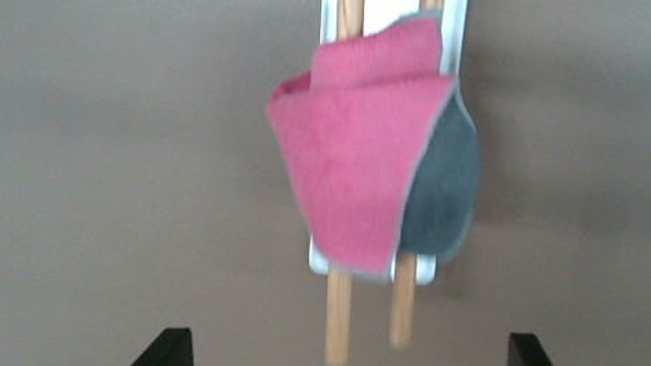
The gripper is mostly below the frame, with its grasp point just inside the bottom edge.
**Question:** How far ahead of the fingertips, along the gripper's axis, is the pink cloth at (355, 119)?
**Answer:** About 0.130 meters, forward only.

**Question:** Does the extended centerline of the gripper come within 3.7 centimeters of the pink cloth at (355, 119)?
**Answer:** No.

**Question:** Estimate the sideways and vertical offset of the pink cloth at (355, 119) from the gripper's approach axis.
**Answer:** Shift 0.006 meters left and 0.073 meters up.

